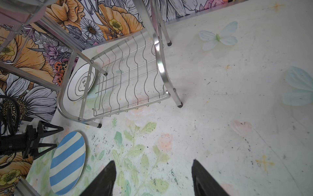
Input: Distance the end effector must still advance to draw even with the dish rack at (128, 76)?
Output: 38.0 centimeters
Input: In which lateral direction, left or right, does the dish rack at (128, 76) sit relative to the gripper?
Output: Left
